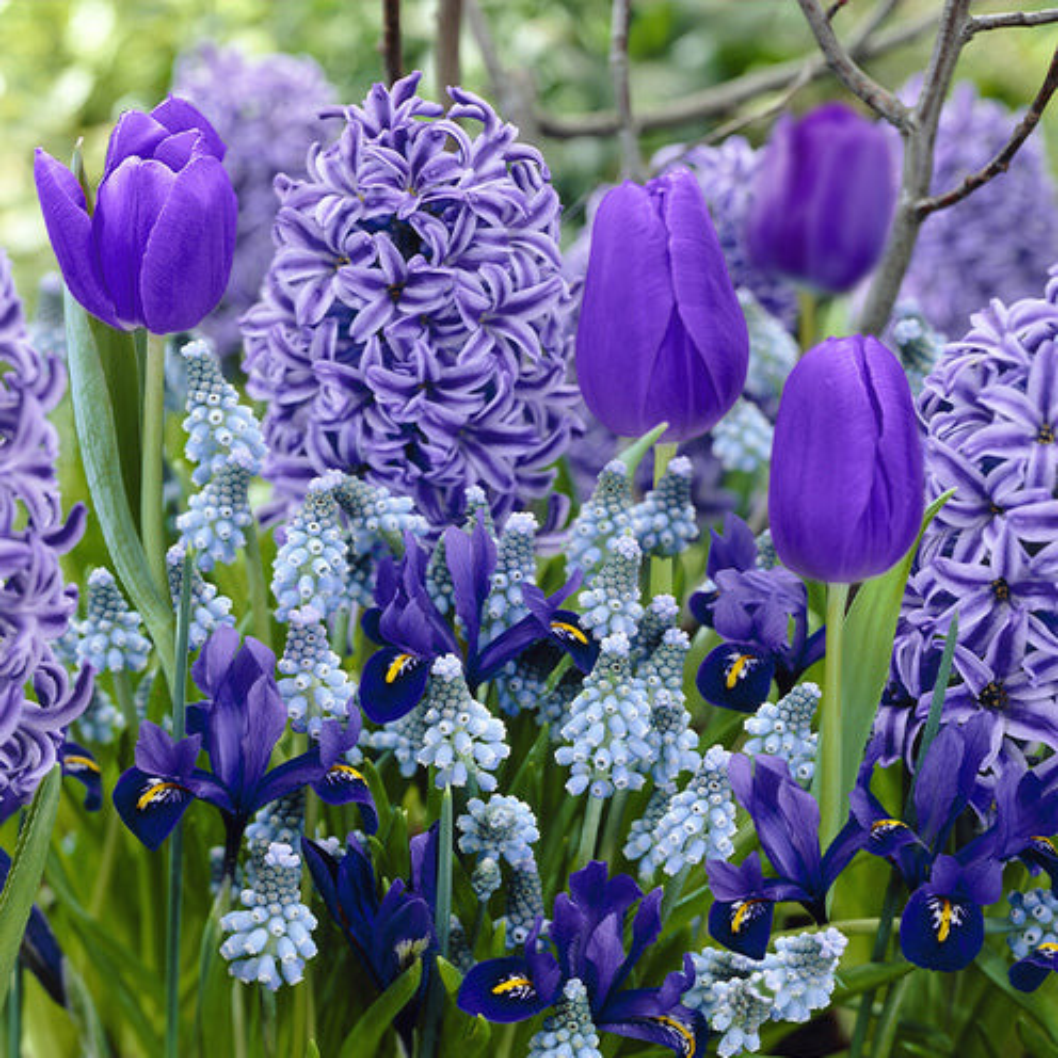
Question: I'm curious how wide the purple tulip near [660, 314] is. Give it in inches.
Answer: 1.6

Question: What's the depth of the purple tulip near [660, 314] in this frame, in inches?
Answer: 21.1

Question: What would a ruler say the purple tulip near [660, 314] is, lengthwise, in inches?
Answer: 2.6

